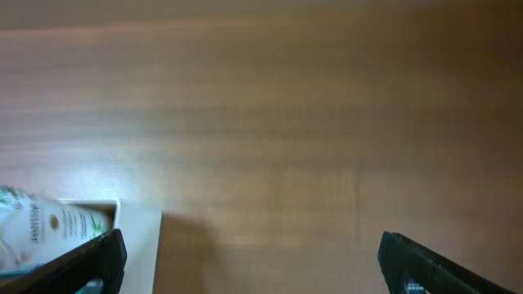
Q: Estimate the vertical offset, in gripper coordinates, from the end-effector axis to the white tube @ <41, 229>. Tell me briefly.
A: Go 8.1 cm down.
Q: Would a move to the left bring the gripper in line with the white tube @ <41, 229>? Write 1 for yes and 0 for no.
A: 1
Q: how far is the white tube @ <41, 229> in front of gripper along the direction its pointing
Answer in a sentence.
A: Counting only the direction the gripper points, the white tube @ <41, 229> is ahead of the jaw tips by 9.6 cm.
